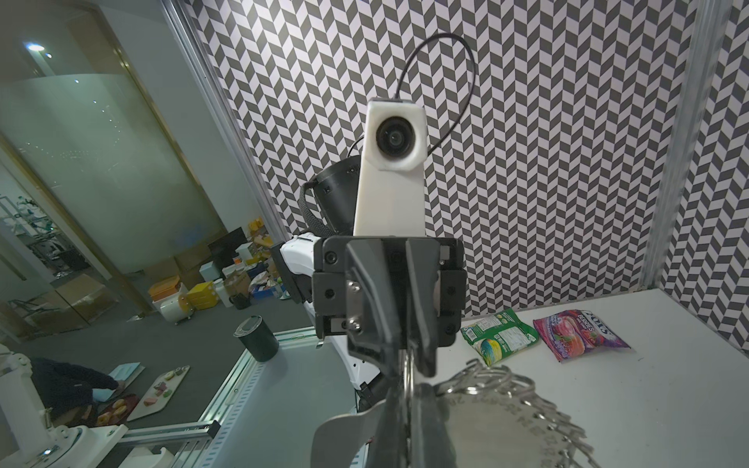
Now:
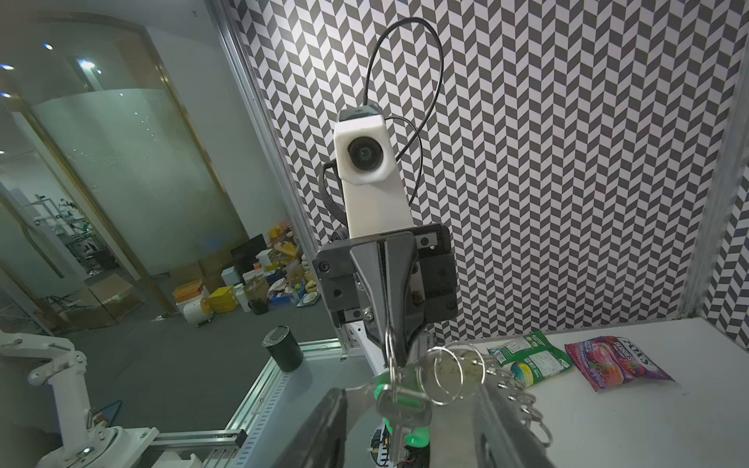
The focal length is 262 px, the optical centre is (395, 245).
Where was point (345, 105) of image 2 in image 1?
[305, 84]
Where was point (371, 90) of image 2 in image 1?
[330, 68]
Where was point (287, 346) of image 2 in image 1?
[261, 336]
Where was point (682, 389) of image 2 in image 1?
[637, 354]
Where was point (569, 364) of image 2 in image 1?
[536, 338]
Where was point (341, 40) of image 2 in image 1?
[295, 14]
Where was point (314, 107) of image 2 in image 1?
[272, 85]
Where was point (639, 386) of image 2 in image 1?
[599, 354]
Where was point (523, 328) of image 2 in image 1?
[496, 307]
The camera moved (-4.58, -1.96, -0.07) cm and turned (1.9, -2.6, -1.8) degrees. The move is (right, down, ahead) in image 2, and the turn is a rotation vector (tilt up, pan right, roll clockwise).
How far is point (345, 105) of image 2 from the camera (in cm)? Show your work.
Same point in image 1: (305, 84)
Lens distortion: small, but non-square pixels can throw off triangulation
Depth by eye ≈ 55.0 cm
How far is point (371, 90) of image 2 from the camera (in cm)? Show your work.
Same point in image 1: (330, 68)
Lens distortion: small, but non-square pixels can throw off triangulation
Depth by eye ≈ 53.5 cm
